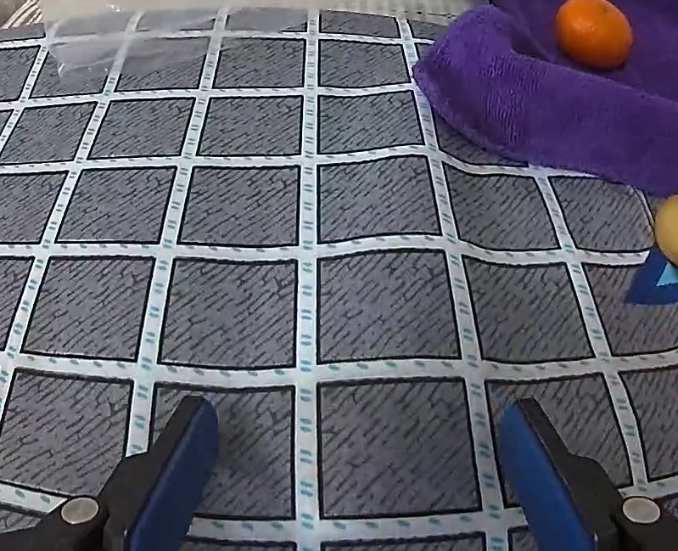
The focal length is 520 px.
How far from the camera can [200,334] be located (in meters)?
0.134

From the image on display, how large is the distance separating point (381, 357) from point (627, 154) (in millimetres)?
121

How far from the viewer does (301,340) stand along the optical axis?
0.134m

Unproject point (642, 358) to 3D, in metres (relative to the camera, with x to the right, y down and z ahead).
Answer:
(0.089, 0.025, 0.134)

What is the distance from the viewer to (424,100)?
189 millimetres

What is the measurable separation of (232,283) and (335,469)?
0.194ft

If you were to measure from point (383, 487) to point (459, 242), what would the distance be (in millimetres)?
76

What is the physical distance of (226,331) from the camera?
13.5cm

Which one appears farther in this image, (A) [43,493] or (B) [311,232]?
(B) [311,232]

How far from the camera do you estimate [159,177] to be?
16.8cm

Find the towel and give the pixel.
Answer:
[666, 91]

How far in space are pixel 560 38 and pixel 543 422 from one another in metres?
0.201

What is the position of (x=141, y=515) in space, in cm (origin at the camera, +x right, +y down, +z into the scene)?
(-3.2, 3.8, 7.2)

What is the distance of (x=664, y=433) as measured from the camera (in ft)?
0.386

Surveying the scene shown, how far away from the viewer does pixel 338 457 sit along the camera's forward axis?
0.379 feet

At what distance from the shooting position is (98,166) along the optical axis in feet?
0.557

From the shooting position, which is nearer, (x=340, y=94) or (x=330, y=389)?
(x=330, y=389)

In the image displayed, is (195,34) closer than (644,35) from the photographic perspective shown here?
Yes
